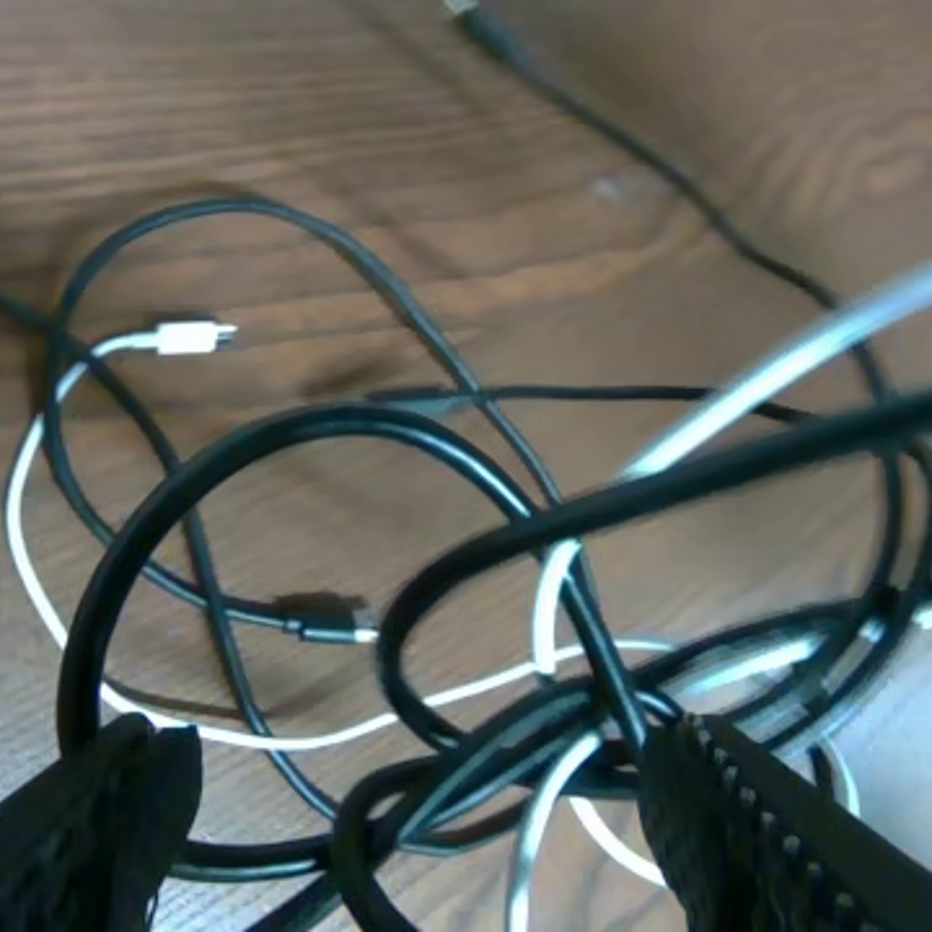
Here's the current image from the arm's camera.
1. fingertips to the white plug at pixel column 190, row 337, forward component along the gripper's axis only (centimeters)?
18.4 centimeters.
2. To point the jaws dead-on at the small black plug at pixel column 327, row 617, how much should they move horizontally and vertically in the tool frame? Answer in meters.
0.030 meters to the left and 0.091 meters down.
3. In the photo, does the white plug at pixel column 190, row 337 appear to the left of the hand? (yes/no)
Yes.
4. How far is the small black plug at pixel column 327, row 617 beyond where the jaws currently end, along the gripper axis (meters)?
0.151 meters.
